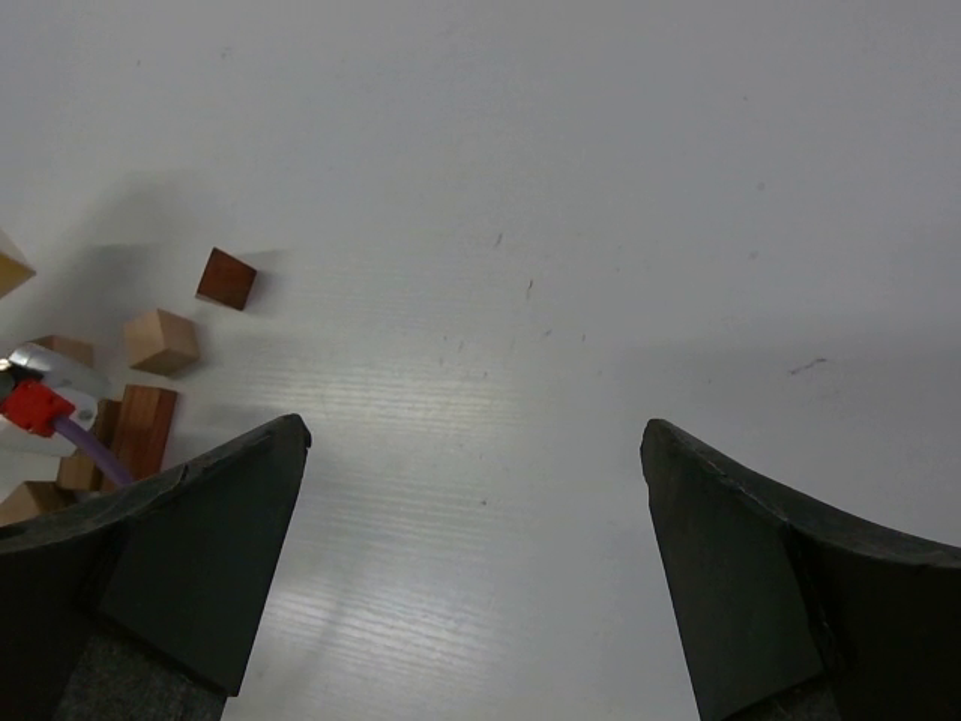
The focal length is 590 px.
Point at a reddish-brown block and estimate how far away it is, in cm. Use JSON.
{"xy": [228, 278], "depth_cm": 37.3}
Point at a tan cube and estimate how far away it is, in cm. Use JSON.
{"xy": [161, 338], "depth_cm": 36.3}
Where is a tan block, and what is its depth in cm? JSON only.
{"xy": [35, 499], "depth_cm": 36.4}
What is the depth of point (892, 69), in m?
0.31
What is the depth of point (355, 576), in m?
0.33
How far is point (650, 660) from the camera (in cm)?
28.3
